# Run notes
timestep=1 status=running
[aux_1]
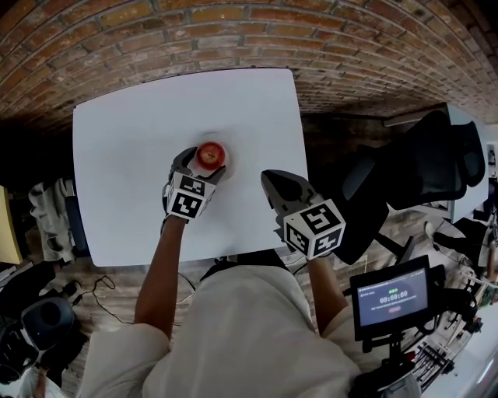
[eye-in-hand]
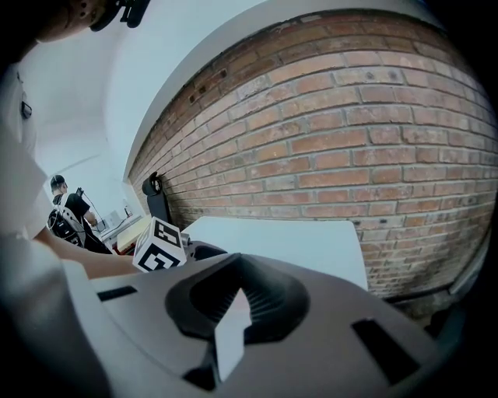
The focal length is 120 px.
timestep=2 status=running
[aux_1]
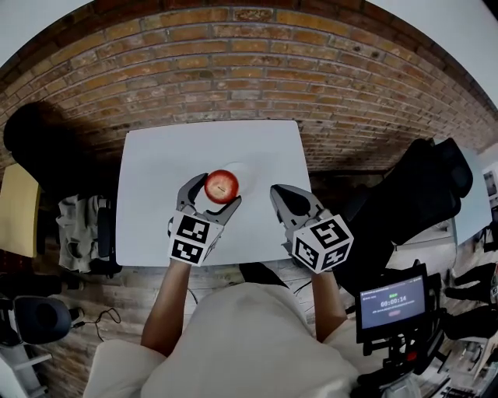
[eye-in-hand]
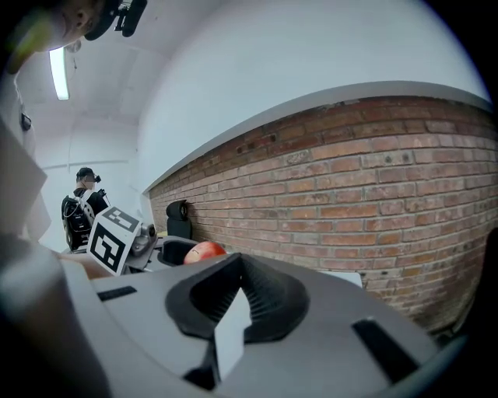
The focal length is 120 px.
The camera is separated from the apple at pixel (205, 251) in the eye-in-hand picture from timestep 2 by 18.0 cm.
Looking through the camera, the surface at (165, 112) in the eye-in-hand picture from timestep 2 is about 81.5 cm away.
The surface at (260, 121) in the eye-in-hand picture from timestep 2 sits 42.3 cm from the camera.
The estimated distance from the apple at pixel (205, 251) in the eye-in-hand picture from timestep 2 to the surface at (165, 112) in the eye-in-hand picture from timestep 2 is 127.6 cm.
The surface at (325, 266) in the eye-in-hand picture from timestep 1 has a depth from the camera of 23.8 cm.
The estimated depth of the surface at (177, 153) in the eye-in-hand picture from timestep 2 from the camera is 71.4 cm.
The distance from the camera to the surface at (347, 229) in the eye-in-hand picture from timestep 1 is 30.4 cm.
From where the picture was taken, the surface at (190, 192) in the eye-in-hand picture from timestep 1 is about 70.7 cm away.
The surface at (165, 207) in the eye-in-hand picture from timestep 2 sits 134.9 cm from the camera.
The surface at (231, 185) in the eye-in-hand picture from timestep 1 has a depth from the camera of 52.0 cm.
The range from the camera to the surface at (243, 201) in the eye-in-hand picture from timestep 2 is 62.7 cm.
